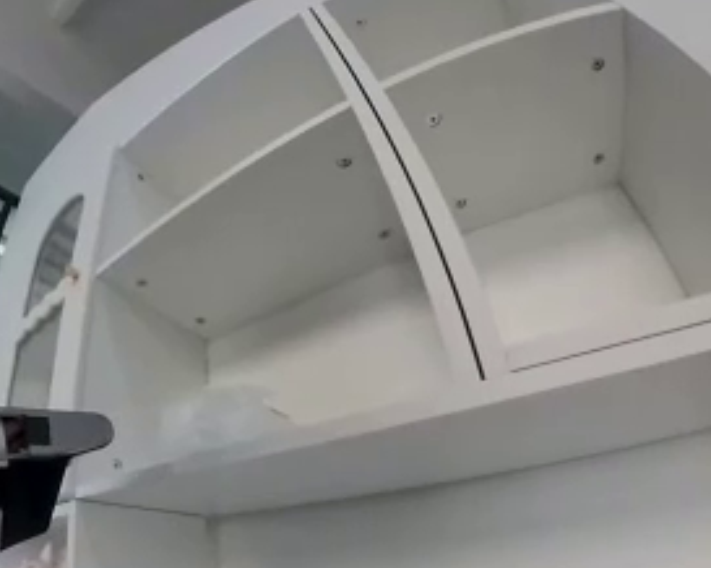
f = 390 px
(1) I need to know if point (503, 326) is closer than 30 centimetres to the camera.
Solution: no
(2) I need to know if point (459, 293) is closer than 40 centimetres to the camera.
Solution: yes
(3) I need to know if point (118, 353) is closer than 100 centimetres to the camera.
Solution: yes
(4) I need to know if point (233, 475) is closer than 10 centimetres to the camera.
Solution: no
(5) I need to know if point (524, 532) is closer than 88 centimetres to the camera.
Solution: yes
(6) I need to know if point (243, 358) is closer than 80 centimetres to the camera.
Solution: yes
